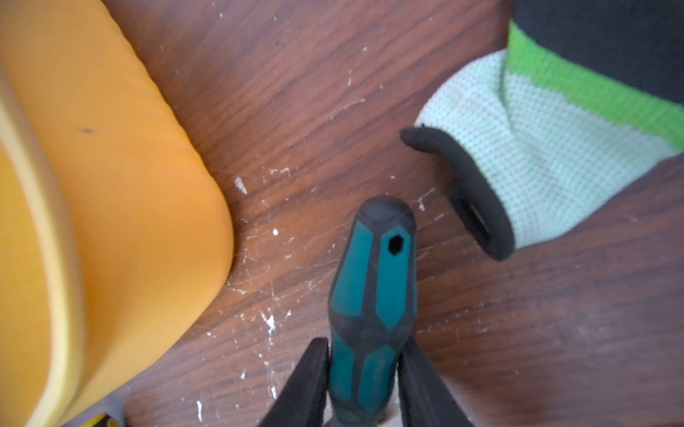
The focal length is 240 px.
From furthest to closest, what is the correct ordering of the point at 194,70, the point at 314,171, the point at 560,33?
the point at 194,70 → the point at 314,171 → the point at 560,33

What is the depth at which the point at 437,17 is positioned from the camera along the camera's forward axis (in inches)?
3.28

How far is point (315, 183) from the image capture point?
0.350 ft

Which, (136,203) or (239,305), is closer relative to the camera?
(136,203)

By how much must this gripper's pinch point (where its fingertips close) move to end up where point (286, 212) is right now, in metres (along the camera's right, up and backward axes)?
(-0.037, 0.052, -0.019)

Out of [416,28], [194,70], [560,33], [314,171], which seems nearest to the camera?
[560,33]

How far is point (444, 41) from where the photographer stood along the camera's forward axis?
3.28 inches

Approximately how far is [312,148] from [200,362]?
0.142 m

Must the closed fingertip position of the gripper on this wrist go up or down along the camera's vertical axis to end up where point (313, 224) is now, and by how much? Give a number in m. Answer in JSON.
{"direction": "up", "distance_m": 0.047}

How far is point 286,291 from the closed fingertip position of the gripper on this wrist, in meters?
0.047

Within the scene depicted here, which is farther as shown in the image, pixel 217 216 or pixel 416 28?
pixel 217 216

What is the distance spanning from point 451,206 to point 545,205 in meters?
0.029

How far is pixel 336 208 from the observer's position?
10.4 centimetres

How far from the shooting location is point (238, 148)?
121mm

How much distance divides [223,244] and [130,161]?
1.87 inches

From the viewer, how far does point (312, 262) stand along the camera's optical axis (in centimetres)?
11.0

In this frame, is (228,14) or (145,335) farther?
(228,14)

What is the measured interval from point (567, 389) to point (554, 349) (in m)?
0.013

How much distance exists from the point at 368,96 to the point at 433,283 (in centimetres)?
7.2

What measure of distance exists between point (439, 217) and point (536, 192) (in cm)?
3.2

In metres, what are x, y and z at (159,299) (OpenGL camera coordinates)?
(-0.078, -0.032, -0.096)

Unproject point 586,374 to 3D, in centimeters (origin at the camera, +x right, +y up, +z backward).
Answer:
(7.4, -4.7, -7.6)

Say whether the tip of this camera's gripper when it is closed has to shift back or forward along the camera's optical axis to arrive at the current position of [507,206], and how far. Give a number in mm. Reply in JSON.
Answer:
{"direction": "back", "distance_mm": 32}

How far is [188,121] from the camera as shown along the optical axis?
13.3 cm

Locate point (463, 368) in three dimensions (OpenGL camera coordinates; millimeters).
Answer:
(41, -54, -90)

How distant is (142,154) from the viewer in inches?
3.92

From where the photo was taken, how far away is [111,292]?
8.0 cm
